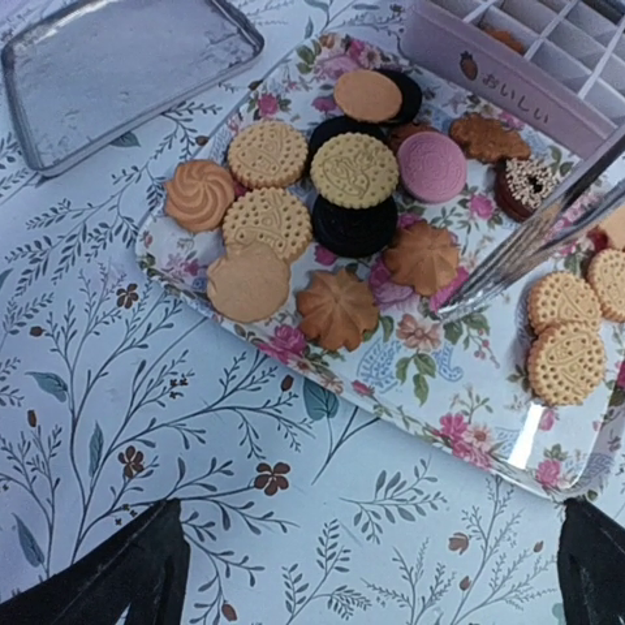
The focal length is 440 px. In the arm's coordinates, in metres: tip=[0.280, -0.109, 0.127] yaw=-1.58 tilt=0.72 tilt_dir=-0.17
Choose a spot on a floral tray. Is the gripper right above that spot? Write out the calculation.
Floral tray: at (448, 383)
Where the gripper would land: (337, 474)
Offset right in the image ≈ 0.058 m
Offset up in the image ≈ 0.047 m
Image right, in the arm's axes = (cos(yaw), sin(yaw)) = (cos(-1.58), sin(-1.58)) = (-0.009, -1.000)
Image up, in the arm's axes = (-sin(yaw), cos(yaw)) = (1.000, -0.009)
Move = offset right · image right + offset up · image up = 0.058 · (-0.009, -1.000) + 0.047 · (1.000, -0.009) = (0.046, -0.058) m
Target = tip + move = (0.280, -0.109) + (0.046, -0.058) = (0.326, -0.167) m
Distance to move = √(0.046² + (-0.058)²) = 0.074 m
Lined up (within 0.02 m)? 0.074 ≥ 0.02, so no
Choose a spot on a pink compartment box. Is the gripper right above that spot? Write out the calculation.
Pink compartment box: at (585, 72)
Where the gripper would land: (337, 474)
Offset right in the image ≈ 0.159 m
Offset up in the image ≈ 0.248 m
Image right, in the arm's axes = (cos(yaw), sin(yaw)) = (cos(-1.58), sin(-1.58)) = (-0.009, -1.000)
Image up, in the arm's axes = (-sin(yaw), cos(yaw)) = (1.000, -0.009)
Move = offset right · image right + offset up · image up = 0.159 · (-0.009, -1.000) + 0.248 · (1.000, -0.009) = (0.247, -0.161) m
Target = tip + move = (0.280, -0.109) + (0.247, -0.161) = (0.527, -0.270) m
Distance to move = √(0.247² + (-0.161)²) = 0.295 m
Lined up (within 0.02 m)? 0.295 ≥ 0.02, so no
